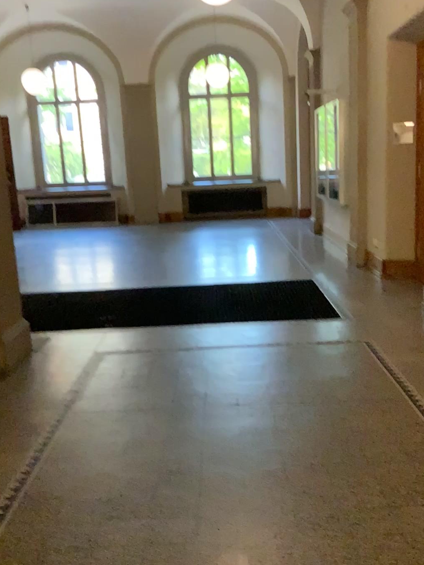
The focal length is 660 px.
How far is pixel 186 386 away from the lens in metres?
4.30

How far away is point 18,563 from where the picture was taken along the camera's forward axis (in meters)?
2.47

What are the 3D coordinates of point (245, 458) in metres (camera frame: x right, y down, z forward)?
(0.17, 0.86, 3.25)

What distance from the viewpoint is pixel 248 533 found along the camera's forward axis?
2.60m

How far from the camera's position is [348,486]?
9.54 ft

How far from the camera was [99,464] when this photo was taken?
3.25 metres

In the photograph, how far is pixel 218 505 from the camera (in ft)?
9.25

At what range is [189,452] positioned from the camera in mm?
3348

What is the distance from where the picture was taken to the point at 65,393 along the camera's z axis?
14.1ft

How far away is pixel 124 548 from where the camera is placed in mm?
2535
